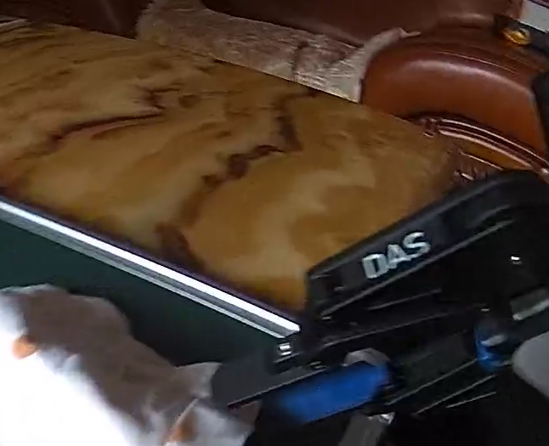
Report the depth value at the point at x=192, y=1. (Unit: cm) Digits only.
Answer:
172.8
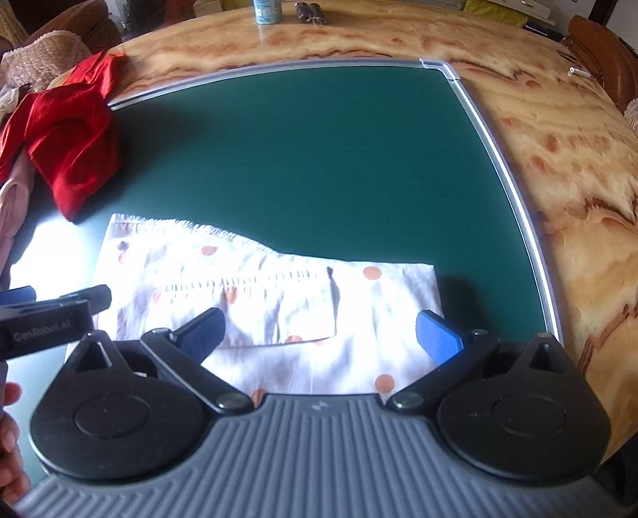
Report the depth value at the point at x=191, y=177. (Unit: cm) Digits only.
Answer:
27.0
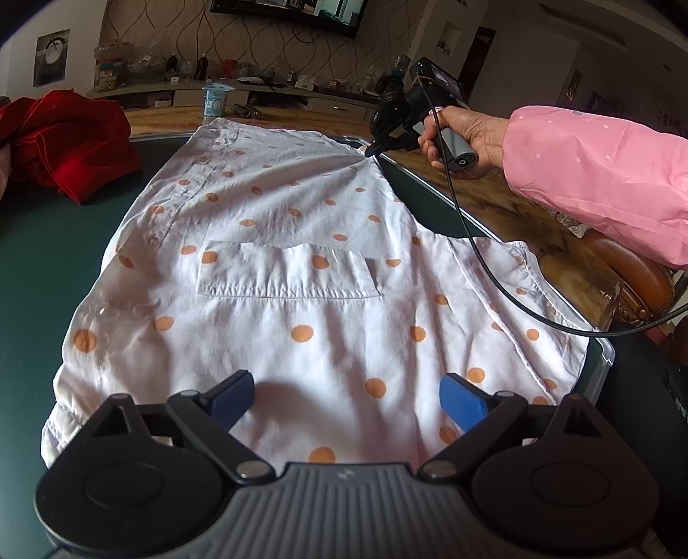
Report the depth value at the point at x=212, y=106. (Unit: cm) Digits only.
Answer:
54.1
